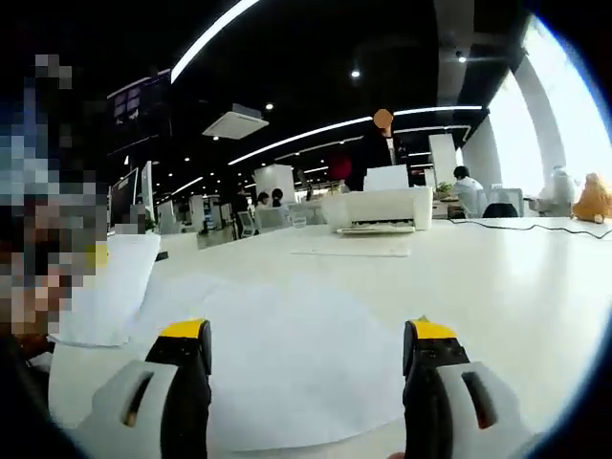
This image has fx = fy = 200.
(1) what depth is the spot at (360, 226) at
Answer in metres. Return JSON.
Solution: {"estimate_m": 0.73}
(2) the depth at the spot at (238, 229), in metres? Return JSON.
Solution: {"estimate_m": 4.14}
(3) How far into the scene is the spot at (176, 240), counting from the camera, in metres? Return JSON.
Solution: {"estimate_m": 1.77}
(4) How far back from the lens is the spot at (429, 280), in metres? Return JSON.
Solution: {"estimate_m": 0.24}
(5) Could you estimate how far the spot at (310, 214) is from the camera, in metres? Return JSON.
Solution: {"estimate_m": 1.23}
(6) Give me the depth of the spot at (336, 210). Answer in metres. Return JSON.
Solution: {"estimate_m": 0.76}
